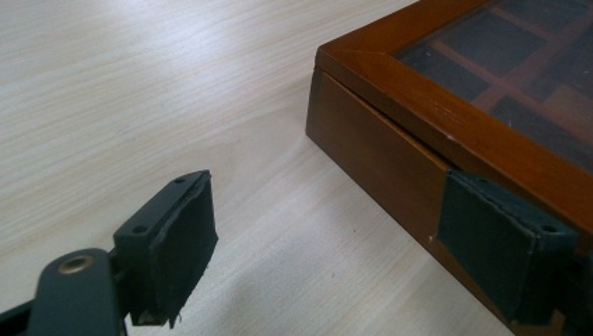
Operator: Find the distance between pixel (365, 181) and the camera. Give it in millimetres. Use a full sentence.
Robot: The z-distance from the camera to pixel (365, 181) is 165 mm.
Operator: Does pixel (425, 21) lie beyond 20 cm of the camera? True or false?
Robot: False.
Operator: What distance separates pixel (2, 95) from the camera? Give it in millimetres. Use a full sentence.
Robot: From where the picture was taken, pixel (2, 95) is about 192 mm away.
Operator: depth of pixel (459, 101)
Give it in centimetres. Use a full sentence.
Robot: Pixel (459, 101) lies at roughly 13.0 cm from the camera.
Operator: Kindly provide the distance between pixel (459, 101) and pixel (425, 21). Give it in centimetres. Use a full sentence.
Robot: Pixel (459, 101) and pixel (425, 21) are 6.4 cm apart.
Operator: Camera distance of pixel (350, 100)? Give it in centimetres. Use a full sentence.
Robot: From where the picture was taken, pixel (350, 100) is about 14.5 cm away.
